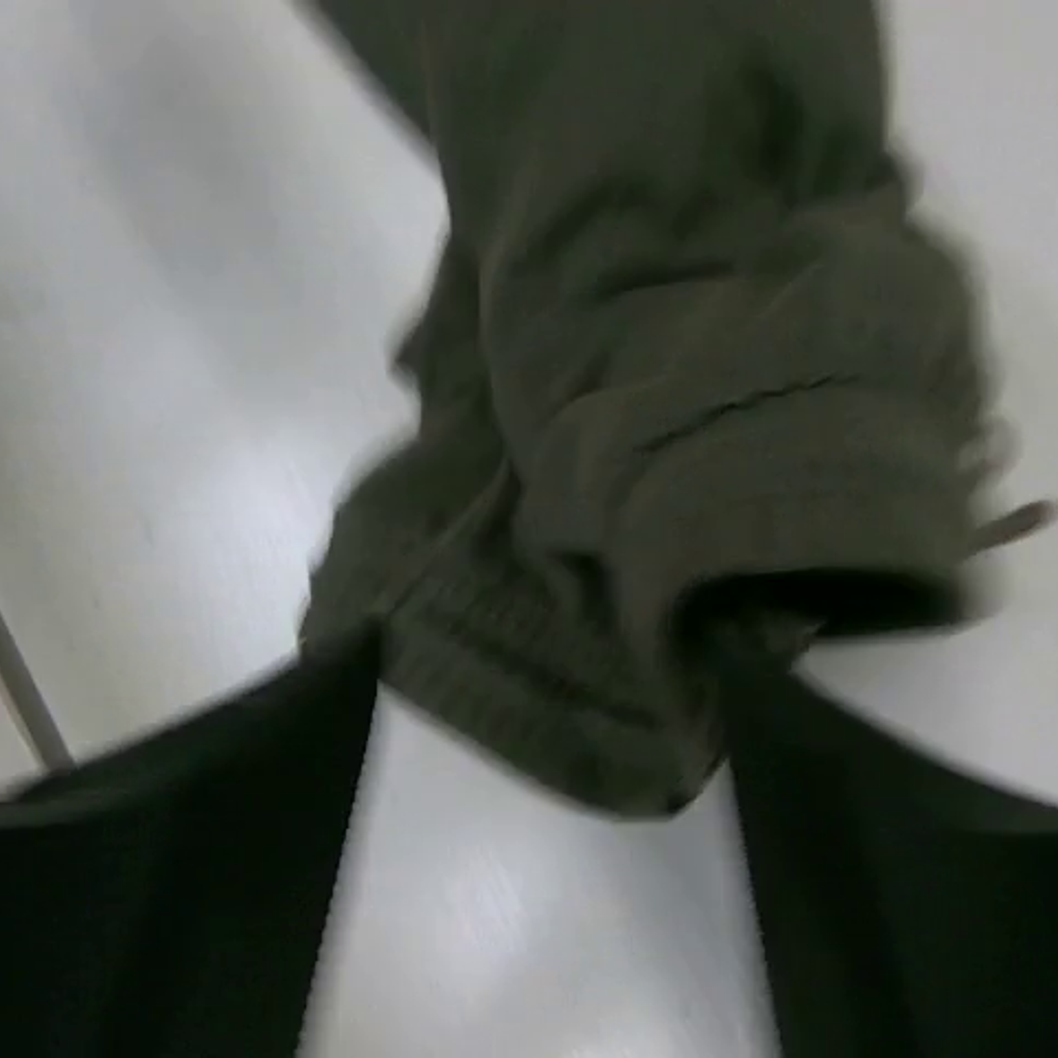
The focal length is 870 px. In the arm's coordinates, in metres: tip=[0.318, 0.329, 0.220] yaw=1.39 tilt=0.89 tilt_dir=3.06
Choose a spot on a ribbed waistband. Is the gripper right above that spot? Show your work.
Ribbed waistband: pixel (585, 682)
Going straight down, the gripper lands at: (633, 577)
Offset right in the picture: about -0.008 m
Offset up in the picture: about -0.028 m
Picture right, in the arm's axes = (cos(yaw), sin(yaw)) = (cos(1.39), sin(1.39)) = (0.180, 0.984)
Picture up, in the arm's axes = (-sin(yaw), cos(yaw)) = (-0.984, 0.180)
Move = offset right * picture right + offset up * picture up = -0.008 * (0.180, 0.984) + (-0.028) * (-0.984, 0.180) = (0.026, -0.013) m
Goal = tip + move = (0.318, 0.329) + (0.026, -0.013) = (0.344, 0.316) m
Length of the move = sqrt(0.026^2 + (-0.013)^2) = 0.029 m
Lined up (within 0.02 m)? 0.029 >= 0.02, so no
